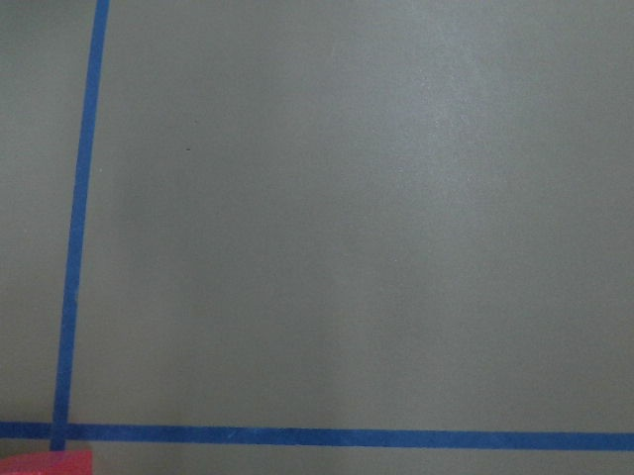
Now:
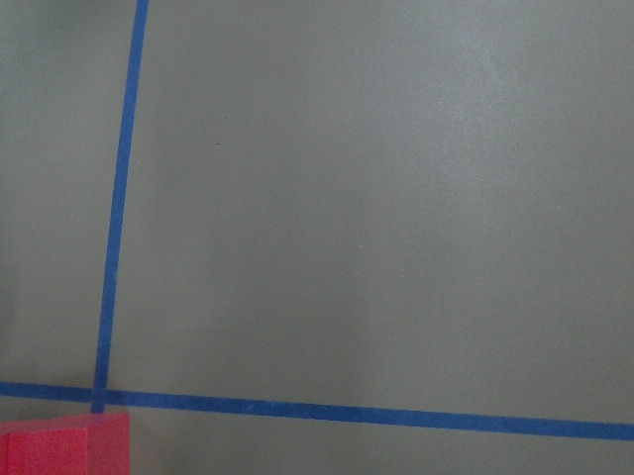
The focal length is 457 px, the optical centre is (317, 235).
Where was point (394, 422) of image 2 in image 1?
[389, 444]
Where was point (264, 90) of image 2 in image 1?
[237, 91]
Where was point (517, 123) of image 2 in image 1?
[503, 121]
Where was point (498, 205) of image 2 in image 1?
[488, 206]
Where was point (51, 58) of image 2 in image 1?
[2, 61]
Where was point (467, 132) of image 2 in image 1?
[452, 131]
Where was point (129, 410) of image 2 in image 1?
[93, 445]
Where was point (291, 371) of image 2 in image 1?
[274, 393]
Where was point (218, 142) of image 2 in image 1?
[188, 148]
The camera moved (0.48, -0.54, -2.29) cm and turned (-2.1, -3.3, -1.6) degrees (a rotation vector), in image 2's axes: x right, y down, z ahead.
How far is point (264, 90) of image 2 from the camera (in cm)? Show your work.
In image 1: (237, 91)
Lens distortion: small
Without the rotation = (237, 91) rotated by (2.1, 3.3, 1.6) degrees = (267, 72)
Disparity in y = 72 - 90 = -18 px
Pixels from centre = 72 - 235 = -163 px
Depth = (focal length * move down - pixels from centre * move ahead) / disparity = (457 * (-0.54) - (-163) * (-2.29)) / (-18) = (-246.78 - 373.27) / (-18) = -620.05 / (-18) = 34.4 cm
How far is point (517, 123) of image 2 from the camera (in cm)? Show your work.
In image 1: (503, 121)
Lens distortion: small
Without the rotation = (503, 121) rotated by (2.1, 3.3, 1.6) degrees = (540, 106)
Disparity in x = 540 - 517 = 23 px
Pixels from centre = 540 - 317 = 223 px
Depth = (focal length * move right - pixels from centre * move ahead) / disparity = (457 * 0.48 - 223 * (-2.29)) / 23 = (219.36 - (-510.67)) / 23 = 730.03 / 23 = 31.7 cm
